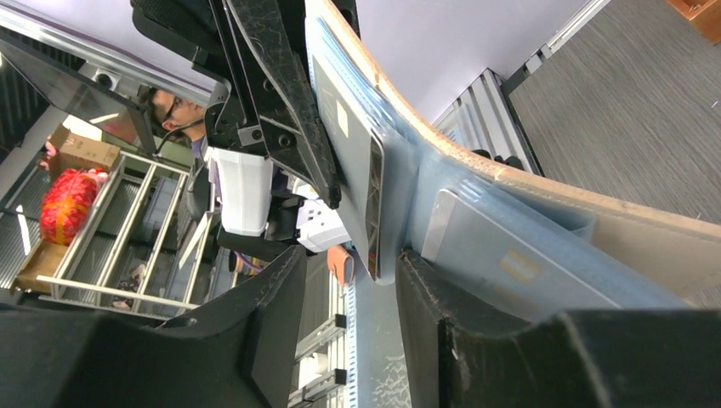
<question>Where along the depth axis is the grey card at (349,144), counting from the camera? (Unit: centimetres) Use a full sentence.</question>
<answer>The z-distance from the camera to the grey card at (349,144) is 12.3 centimetres.</answer>
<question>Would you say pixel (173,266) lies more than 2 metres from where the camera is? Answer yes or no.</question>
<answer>Yes</answer>
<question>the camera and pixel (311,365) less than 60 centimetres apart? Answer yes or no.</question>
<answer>No</answer>
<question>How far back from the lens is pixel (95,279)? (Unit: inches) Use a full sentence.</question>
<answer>The estimated depth of pixel (95,279) from the camera is 129.1 inches.</answer>
